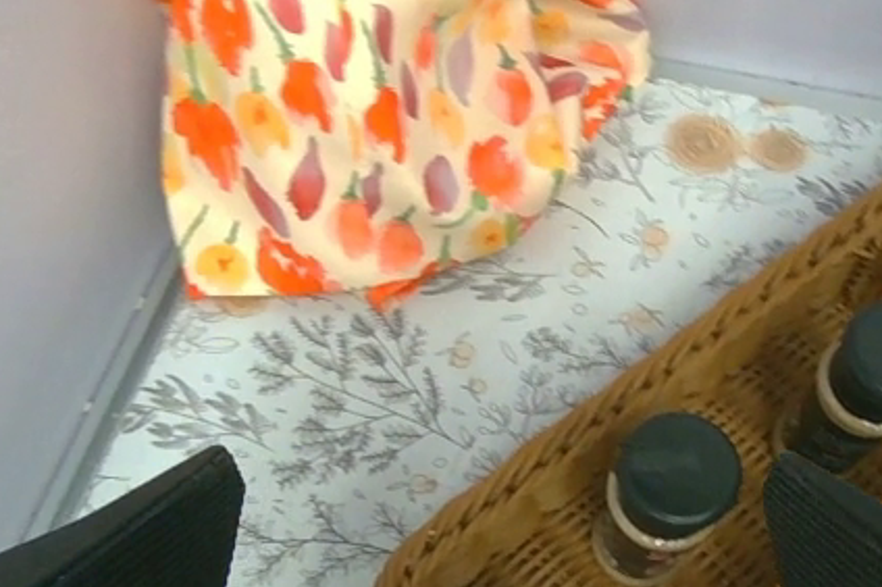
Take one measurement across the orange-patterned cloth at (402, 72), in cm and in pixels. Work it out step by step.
Actual size ≈ 25.4 cm
Opposite edges: (165, 72), (650, 72)
Size in the image = 650 - 165 = 485 px
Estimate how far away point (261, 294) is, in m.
0.444
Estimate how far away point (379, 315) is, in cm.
44.9
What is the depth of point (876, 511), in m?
0.114
